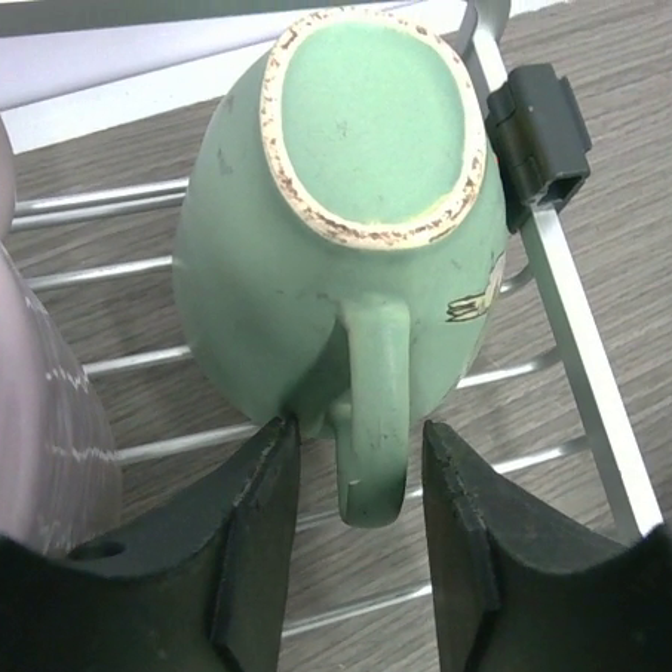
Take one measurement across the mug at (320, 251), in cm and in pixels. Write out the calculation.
Actual size ≈ 6.8 cm
Edges: (184, 203), (487, 310)
Apparent size = √((487 − 184)² + (310 − 203)²) = 321 px
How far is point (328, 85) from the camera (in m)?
0.116
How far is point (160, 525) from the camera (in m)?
0.086
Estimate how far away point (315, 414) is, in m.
0.144
